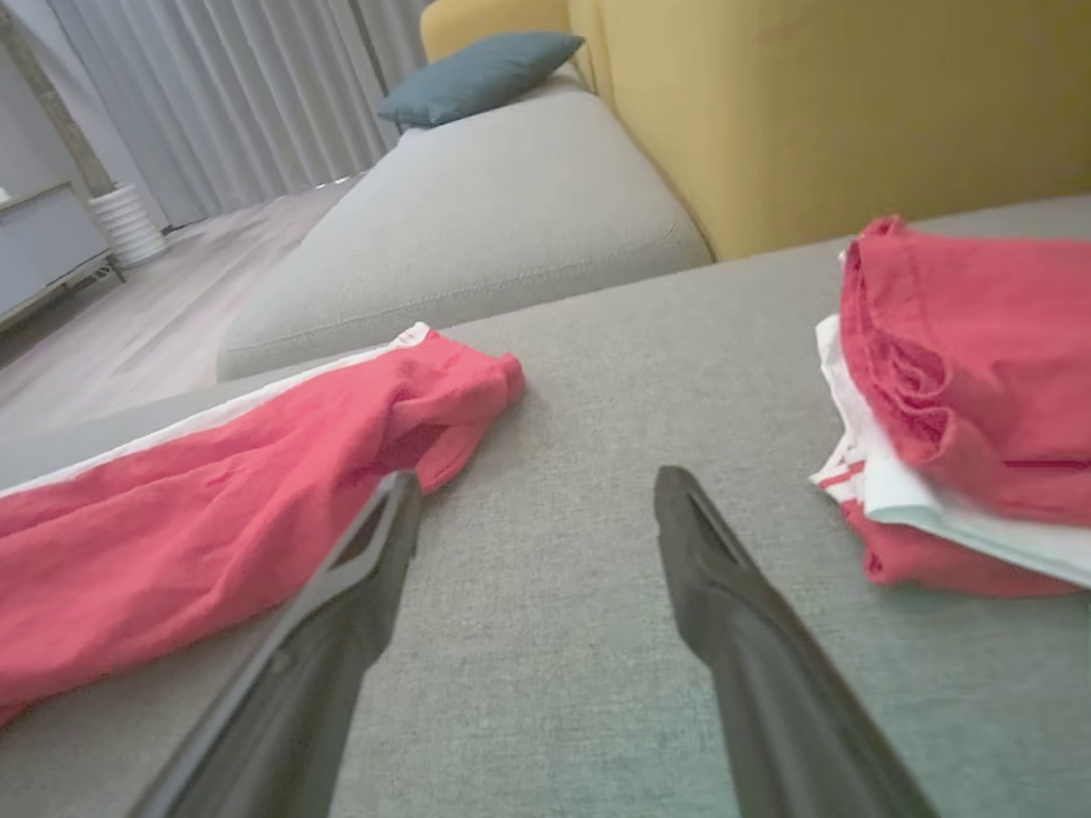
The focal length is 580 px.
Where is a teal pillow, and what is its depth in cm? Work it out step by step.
Location: (472, 80)
Edge pixels: (390, 120), (570, 34)
Apparent span = sqrt((570 - 390)^2 + (120 - 34)^2) = 199 px
Real span ≈ 55.3 cm
Depth = focal length * real span / apparent span = 580 * 55.3 / 199 = 161.2 cm
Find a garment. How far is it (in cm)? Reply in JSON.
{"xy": [1063, 363], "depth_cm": 16.1}
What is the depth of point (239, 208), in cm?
365.6
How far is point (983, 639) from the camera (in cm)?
14.9
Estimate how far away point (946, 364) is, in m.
0.163
